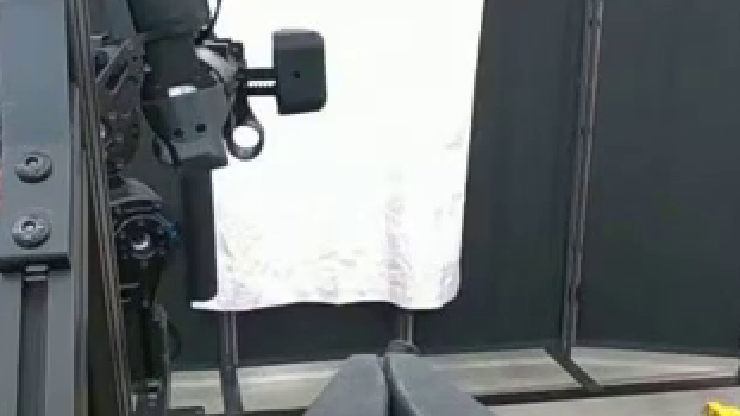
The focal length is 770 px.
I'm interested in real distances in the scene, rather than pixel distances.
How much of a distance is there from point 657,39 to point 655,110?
0.678 ft

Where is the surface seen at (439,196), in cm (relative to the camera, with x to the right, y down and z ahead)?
(20.6, -3.3, 241.8)

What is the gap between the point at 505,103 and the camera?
7.942ft

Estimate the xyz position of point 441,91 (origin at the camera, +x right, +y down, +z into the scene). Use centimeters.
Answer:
(20.4, -34.1, 233.7)

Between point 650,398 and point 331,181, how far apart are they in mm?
1154

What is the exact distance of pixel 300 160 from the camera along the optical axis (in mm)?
2324

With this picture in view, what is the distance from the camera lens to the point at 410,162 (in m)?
2.379

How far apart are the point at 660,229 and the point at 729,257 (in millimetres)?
228

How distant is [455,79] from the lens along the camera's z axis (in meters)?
2.335

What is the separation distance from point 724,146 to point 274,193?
4.431 ft

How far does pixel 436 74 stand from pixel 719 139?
0.867 meters

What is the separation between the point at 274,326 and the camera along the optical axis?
249.6 cm

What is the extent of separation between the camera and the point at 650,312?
254.0 centimetres

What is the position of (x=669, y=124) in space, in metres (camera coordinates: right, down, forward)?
(0.888, -0.244, 2.403)

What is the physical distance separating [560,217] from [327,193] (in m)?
0.747

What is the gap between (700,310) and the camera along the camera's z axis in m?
2.523

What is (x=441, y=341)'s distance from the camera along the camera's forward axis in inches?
103.23

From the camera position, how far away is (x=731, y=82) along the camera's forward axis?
235.9 centimetres
